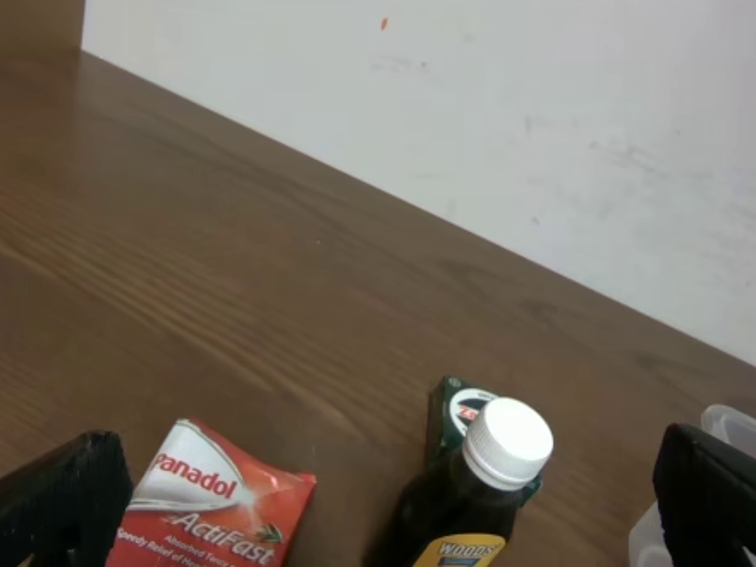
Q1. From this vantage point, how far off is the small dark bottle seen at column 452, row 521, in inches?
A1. Close to 8.5 in.

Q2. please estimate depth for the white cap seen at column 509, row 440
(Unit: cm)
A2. Maybe 20.4 cm.

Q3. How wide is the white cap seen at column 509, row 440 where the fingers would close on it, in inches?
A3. 1.1 in, roughly.

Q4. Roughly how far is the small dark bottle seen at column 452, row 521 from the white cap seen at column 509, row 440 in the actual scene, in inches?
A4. ~1.7 in

